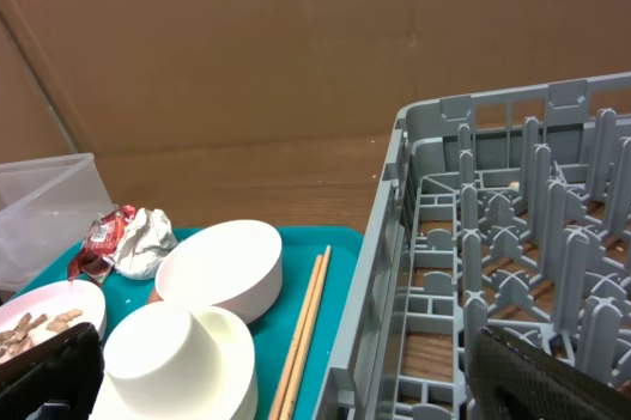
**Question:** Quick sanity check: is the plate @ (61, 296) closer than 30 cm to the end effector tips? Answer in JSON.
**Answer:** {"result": false}

